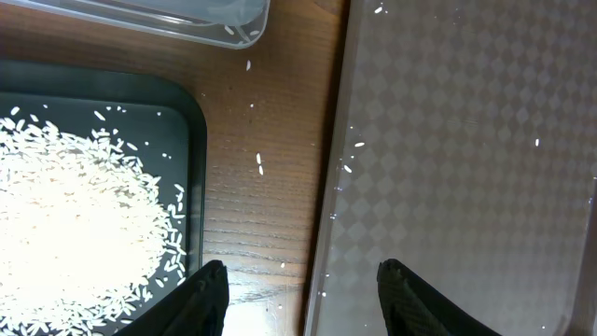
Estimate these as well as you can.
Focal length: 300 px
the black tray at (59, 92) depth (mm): 159
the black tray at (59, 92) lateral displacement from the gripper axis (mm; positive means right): -128
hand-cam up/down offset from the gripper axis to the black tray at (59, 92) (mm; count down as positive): -38
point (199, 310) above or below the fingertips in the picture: below
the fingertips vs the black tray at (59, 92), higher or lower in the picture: lower
